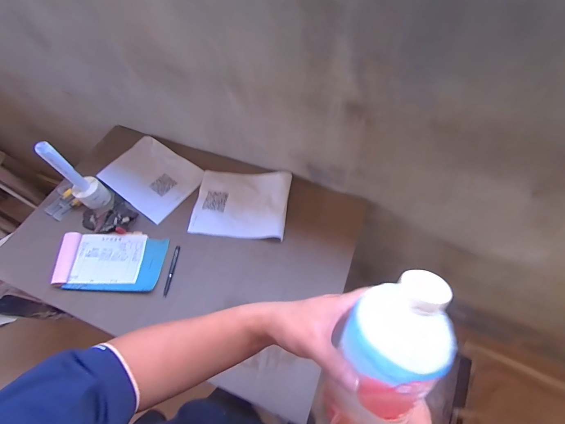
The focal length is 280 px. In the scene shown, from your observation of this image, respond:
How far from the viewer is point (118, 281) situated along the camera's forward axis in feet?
2.23

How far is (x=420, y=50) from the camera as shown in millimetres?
428

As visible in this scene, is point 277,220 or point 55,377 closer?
point 55,377

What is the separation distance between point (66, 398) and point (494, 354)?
1533mm

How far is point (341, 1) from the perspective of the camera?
1.357 ft

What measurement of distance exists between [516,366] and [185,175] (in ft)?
5.13

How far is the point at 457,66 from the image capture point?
43.0 centimetres

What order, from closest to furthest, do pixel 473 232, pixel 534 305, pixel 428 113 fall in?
pixel 428 113
pixel 473 232
pixel 534 305

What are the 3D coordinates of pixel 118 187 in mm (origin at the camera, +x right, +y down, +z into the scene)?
(-472, -71, 794)

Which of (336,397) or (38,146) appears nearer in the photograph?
(336,397)

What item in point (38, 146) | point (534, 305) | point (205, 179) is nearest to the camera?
point (38, 146)

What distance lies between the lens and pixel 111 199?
0.79 meters

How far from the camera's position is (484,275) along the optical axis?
2.931ft

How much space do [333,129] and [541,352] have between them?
1.39 metres

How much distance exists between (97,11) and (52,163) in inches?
22.89

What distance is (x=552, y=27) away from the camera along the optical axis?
354mm

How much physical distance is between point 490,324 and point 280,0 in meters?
1.45

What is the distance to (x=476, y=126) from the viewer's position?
0.50 meters

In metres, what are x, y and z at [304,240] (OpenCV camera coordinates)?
(0.063, 0.080, 0.787)

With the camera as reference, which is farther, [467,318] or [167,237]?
[467,318]

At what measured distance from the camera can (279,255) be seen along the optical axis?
75.8cm

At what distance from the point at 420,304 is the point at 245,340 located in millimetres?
196

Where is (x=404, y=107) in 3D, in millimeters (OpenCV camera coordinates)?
(230, -198, 523)
